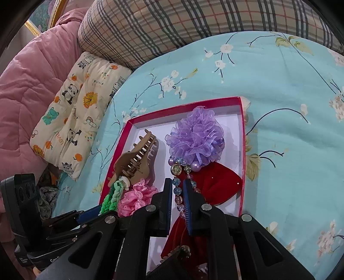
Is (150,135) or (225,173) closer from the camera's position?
(225,173)

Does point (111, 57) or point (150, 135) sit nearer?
point (150, 135)

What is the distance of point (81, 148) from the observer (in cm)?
34.5

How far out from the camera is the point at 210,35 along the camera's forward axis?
0.220 meters

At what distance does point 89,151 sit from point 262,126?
0.445 meters

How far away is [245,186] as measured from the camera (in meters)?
0.123

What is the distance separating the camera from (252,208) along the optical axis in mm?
109

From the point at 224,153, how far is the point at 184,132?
55 mm

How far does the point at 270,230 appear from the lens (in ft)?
0.285

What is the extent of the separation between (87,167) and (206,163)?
1.135 ft

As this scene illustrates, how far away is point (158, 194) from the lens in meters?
0.098

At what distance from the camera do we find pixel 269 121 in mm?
134

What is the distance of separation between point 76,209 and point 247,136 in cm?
41.9

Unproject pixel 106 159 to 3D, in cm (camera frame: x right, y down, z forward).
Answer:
(-15.5, 2.8, 27.5)

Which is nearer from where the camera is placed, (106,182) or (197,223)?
(197,223)

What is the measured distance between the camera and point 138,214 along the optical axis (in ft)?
0.234

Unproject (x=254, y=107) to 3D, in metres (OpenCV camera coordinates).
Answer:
(0.108, -0.054, 0.149)
